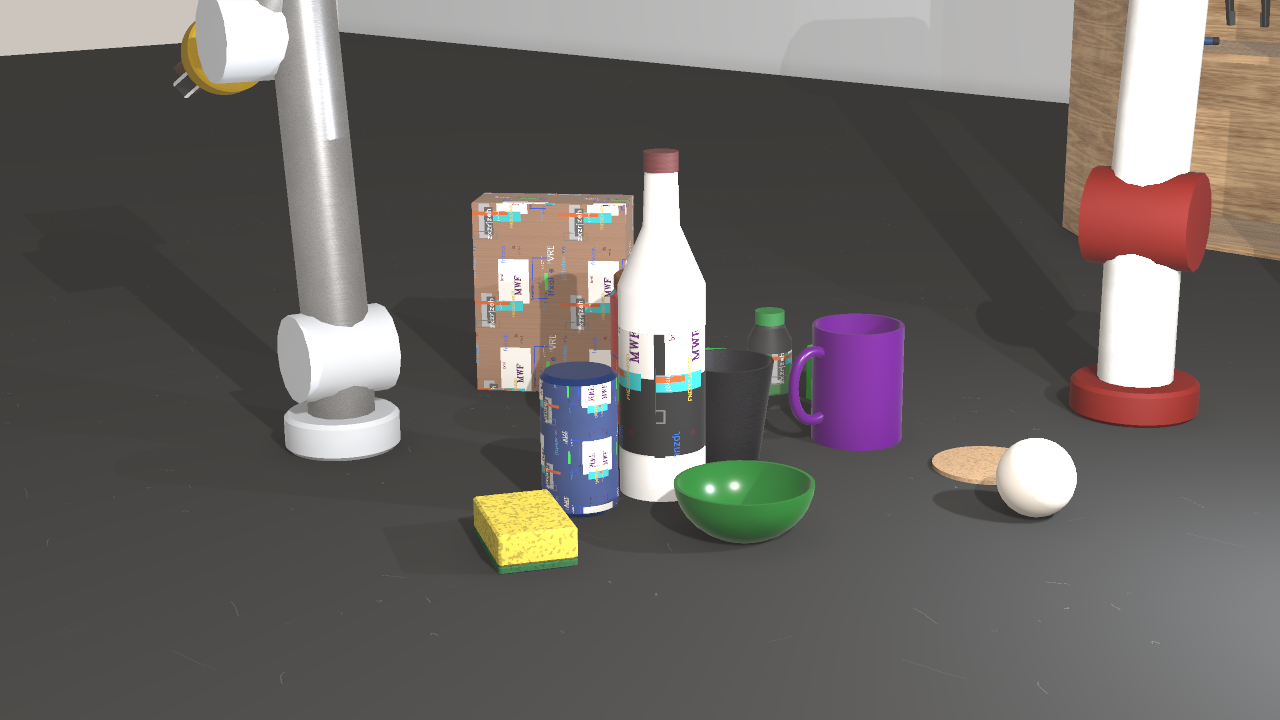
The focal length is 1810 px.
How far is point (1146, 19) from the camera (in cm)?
173.1
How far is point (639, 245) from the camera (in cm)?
154.2
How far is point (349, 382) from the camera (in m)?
1.690
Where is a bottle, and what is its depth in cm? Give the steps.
Location: (660, 344)
Edge pixels: (662, 148), (662, 501)
Apparent span = 501 - 148 = 353 px
True span ≈ 30.5 cm
Depth = focal length × true span / apparent span = 1810 × 30.5 / 353 = 156.4 cm
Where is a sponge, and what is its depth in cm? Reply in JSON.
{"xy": [525, 531], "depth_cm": 141.2}
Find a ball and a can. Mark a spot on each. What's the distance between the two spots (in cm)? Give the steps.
Ball: pixel (1036, 477), depth ≈ 149.2 cm
Can: pixel (580, 437), depth ≈ 151.4 cm
Gap across the image ≈ 37.8 cm
Depth gap = 151.4 - 149.2 = 2.2 cm
Straight-line distance = √(gap across the image² + depth gap²) = √(37.8² + 2.2²) = 37.9 cm
